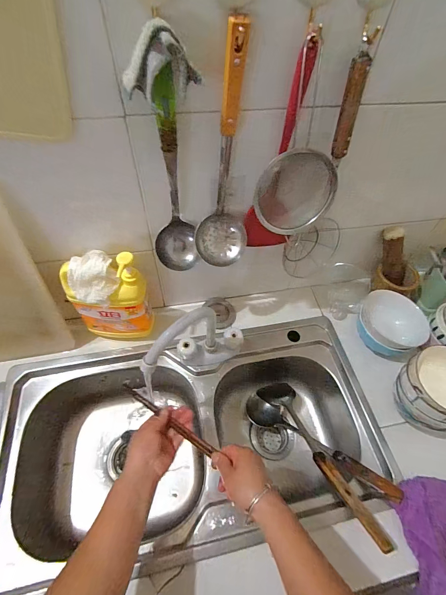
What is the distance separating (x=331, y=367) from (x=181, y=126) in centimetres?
58.0

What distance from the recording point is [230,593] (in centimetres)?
46.0

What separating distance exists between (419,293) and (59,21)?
0.875m

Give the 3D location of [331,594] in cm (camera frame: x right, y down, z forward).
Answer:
(11.3, 31.0, 31.1)

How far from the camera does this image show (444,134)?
62.5cm

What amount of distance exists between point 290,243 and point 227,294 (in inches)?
8.82

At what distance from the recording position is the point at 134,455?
44.9cm

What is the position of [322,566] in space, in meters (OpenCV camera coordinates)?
(0.110, 0.298, 0.331)

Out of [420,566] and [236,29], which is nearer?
[236,29]

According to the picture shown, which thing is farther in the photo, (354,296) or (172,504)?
(354,296)

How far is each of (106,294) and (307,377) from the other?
55.8cm

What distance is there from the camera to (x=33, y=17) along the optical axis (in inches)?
11.89

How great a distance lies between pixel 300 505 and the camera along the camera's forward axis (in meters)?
0.566

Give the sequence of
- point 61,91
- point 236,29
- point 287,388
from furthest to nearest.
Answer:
point 287,388 → point 61,91 → point 236,29

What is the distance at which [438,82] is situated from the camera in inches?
23.49

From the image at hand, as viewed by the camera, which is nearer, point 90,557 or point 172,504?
point 90,557

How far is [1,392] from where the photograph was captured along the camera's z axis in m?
0.624

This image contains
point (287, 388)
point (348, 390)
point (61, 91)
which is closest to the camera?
point (61, 91)

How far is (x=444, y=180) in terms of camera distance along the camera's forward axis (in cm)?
65.2

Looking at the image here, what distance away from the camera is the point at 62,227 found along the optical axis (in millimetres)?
536

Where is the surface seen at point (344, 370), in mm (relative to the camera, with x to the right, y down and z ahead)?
(278, 166, 681)

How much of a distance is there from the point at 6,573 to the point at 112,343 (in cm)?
41.5

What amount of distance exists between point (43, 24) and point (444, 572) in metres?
0.908
